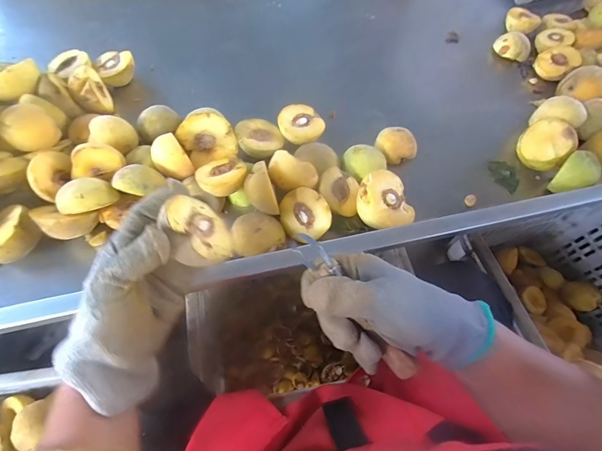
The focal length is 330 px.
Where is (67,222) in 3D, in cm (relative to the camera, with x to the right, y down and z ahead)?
(-26.0, -0.3, 36.2)

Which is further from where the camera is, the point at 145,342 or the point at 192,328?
the point at 192,328

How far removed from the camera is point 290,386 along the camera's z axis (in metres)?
0.642

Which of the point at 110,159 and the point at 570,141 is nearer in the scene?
the point at 110,159

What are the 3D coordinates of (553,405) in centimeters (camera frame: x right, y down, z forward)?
(19.1, 13.7, 25.5)

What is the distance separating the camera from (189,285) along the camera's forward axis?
293 millimetres

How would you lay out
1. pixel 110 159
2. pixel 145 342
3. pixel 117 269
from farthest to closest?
pixel 110 159 → pixel 145 342 → pixel 117 269

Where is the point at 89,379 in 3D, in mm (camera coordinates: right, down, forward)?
(-147, 107, 224)

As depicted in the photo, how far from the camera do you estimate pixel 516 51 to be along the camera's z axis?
2.095ft

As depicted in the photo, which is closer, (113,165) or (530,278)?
(113,165)

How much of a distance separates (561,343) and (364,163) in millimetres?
538

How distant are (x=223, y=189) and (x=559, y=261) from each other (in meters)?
0.846

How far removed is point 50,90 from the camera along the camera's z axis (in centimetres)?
45.3

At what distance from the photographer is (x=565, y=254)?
805 millimetres

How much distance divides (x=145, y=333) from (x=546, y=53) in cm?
77.9

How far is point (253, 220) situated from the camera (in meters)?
0.393

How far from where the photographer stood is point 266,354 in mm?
679

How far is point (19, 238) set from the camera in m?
0.358

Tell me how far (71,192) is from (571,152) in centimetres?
63.5

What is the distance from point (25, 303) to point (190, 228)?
273 mm

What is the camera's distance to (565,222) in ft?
2.564

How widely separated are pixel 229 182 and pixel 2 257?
0.851ft

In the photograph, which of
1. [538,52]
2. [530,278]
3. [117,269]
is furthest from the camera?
[530,278]
